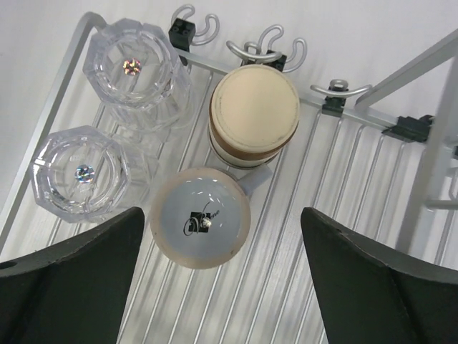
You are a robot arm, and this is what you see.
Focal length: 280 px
Q: Width of the cup at pixel <201, 214> please. [m] Leave out the unit.
A: 0.064
Q: i need the depth for the cup at pixel <201, 214>
[m] Leave out the unit.
A: 0.192
Q: Report the depth value at the silver dish rack. [m] Leave out the unit.
A: 0.327
